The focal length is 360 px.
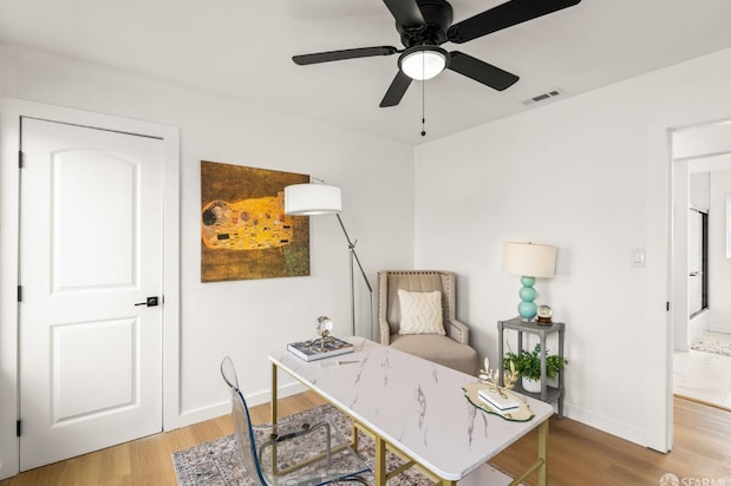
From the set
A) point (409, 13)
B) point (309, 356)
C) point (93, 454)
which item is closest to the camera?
point (409, 13)

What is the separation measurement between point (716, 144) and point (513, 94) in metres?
1.91

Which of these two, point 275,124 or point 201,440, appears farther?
point 275,124

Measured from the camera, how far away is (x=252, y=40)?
81.4 inches

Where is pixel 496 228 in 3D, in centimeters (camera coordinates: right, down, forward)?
(120, -13, 336)

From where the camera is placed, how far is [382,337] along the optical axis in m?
3.30

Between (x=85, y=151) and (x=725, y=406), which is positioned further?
(x=725, y=406)

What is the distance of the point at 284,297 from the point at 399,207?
1.65m

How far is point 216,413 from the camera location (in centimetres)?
282

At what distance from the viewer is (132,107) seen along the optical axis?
2488mm

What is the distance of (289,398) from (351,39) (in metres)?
2.82

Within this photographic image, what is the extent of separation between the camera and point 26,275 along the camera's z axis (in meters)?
2.16

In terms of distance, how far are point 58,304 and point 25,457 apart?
90 centimetres

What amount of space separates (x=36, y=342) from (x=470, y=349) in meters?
3.02

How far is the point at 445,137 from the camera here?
3.86 metres

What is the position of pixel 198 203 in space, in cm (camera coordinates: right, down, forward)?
(-126, -30, 274)

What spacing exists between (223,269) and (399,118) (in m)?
2.01

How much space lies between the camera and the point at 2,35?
2010 mm

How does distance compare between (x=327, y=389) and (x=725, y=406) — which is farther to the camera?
(x=725, y=406)

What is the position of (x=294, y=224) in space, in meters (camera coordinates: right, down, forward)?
(-0.62, -0.16, 3.19)

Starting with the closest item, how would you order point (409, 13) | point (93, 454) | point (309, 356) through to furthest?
point (409, 13)
point (309, 356)
point (93, 454)

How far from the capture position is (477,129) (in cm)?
352

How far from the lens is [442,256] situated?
3881mm
